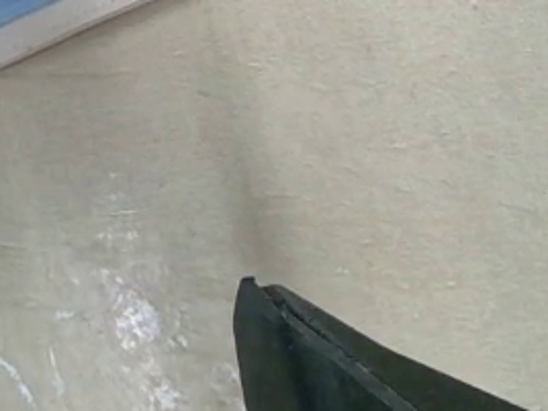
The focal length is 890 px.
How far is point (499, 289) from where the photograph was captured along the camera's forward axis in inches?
9.17

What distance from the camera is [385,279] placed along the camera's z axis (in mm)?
237

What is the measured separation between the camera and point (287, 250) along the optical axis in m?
0.241

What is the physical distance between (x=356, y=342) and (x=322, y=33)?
0.449ft

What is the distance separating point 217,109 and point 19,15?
0.066 m

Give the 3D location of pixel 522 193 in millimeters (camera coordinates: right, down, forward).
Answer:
(57, -4, 231)

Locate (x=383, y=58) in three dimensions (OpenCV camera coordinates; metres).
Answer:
(0.027, -0.038, 0.235)

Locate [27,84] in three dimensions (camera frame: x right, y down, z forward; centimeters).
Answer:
(-7.2, -3.5, 25.3)

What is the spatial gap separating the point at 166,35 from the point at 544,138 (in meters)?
0.098

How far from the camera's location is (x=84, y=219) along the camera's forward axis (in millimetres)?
251

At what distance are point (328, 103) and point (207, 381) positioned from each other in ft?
0.265

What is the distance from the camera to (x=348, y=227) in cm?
23.9

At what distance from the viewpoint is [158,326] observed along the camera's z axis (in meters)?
0.248

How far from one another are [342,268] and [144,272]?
2.10 inches

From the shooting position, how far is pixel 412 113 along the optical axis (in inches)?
9.25

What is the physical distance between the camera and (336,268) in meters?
0.239

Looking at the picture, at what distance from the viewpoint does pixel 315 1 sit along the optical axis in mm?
238

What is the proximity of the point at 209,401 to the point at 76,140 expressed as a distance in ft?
0.264
